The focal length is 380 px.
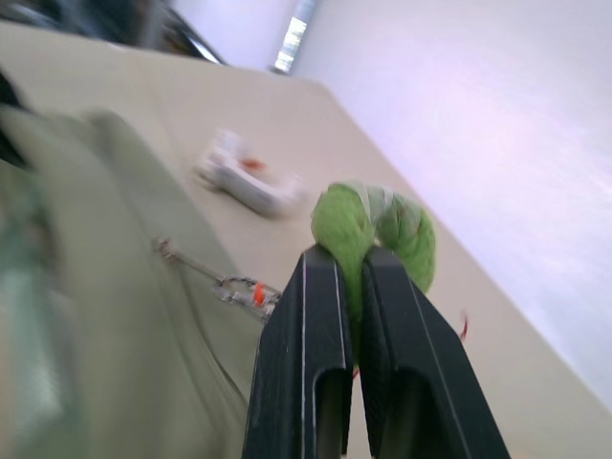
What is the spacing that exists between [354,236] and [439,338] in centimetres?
2.8

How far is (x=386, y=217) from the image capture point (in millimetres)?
102

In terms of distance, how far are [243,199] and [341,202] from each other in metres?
0.30

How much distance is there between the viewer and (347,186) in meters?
0.09

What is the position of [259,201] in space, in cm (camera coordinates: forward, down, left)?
(37.5, -2.8, 4.1)

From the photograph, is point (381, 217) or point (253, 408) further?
point (381, 217)

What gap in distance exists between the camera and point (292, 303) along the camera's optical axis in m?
0.07

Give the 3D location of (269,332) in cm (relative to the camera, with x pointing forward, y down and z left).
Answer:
(6.6, 1.8, 0.6)

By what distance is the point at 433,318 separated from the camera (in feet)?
0.22

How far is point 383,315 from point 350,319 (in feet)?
0.04

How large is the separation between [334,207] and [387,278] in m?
0.02

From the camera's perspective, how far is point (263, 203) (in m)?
0.38

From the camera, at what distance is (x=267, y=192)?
0.37m

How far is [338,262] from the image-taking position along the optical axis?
0.08 meters

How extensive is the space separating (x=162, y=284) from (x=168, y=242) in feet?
0.11

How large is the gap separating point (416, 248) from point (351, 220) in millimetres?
30

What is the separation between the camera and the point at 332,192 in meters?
0.09

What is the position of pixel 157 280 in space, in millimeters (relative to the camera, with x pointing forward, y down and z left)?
(199, 27, 76)

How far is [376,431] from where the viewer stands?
0.221ft
